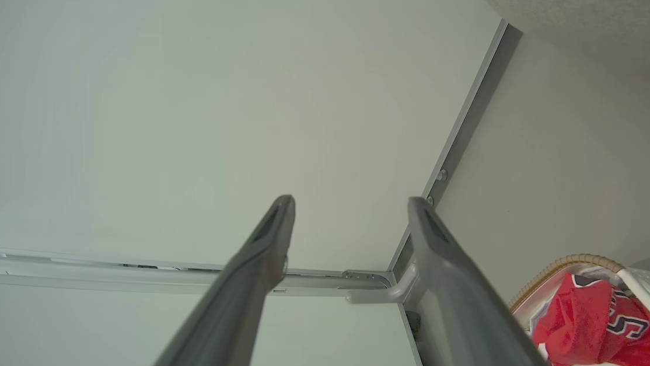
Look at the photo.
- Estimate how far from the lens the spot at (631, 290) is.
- It's roughly 9.8 in from the lens.
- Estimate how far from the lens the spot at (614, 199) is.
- It's roughly 15.5 in from the lens.
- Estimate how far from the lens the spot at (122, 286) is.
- It's roughly 30.1 in from the lens.
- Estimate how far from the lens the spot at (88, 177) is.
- It's roughly 27.6 in from the lens.
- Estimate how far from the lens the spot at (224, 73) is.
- It's roughly 23.6 in from the lens.
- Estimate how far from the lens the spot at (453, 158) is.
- It's roughly 32.0 in from the lens.
